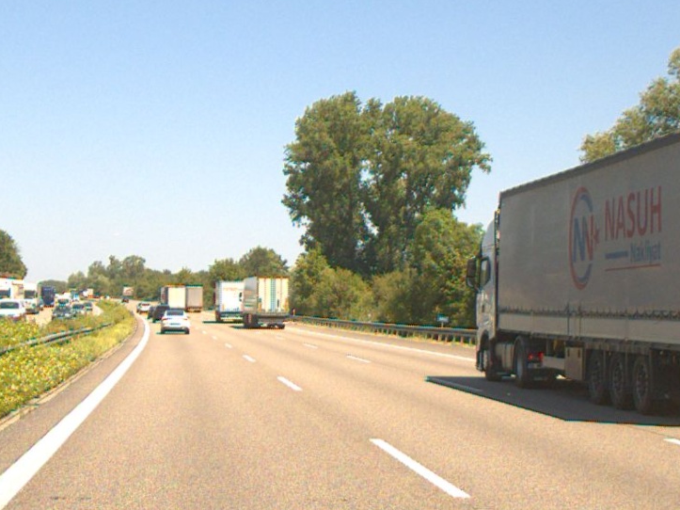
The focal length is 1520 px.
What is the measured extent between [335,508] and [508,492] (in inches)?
76.6

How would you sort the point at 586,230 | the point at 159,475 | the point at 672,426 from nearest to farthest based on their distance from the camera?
the point at 159,475, the point at 672,426, the point at 586,230

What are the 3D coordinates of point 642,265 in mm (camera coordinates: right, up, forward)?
(4720, -172, 24208)

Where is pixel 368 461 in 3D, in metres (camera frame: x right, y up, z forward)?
(0.29, -2.07, 15.96)

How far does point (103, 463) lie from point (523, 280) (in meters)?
18.3

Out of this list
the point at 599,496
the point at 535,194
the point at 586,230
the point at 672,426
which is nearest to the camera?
the point at 599,496

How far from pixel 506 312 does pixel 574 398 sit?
5969mm

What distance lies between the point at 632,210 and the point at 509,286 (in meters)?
9.61

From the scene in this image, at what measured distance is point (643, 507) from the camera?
1237cm

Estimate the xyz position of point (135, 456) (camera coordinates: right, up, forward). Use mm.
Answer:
(-2196, -2064, 16150)

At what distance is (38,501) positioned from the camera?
12.1 m

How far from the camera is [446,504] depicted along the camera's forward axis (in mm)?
12418

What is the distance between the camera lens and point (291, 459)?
16160 millimetres

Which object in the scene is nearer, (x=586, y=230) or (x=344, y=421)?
(x=344, y=421)

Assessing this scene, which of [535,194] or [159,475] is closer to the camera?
[159,475]

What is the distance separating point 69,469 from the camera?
1478cm

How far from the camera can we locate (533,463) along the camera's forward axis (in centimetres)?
1602

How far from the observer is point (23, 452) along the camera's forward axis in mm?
16487

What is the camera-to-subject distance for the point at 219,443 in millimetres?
17796

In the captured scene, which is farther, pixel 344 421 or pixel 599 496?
pixel 344 421

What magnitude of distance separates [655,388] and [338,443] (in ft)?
24.9

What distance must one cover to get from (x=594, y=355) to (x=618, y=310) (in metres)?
1.89

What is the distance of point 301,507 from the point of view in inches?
478
